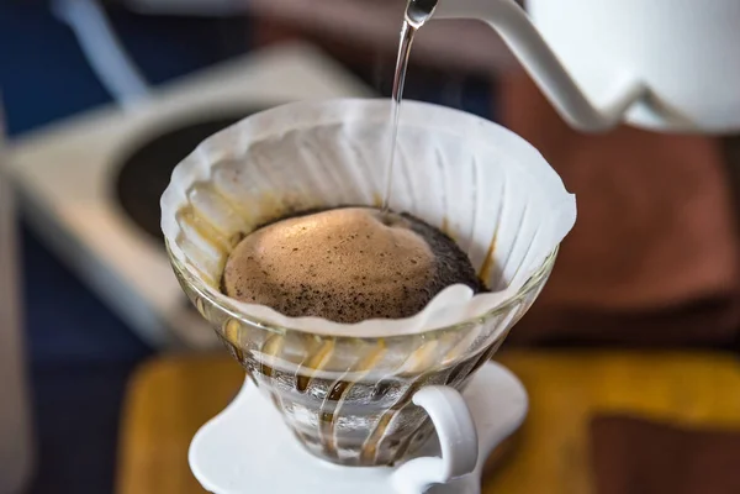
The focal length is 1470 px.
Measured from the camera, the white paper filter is 0.48 m away.
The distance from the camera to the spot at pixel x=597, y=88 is 0.51 m.
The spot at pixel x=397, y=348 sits 0.40 m from the camera.
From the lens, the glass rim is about 0.40 m away.
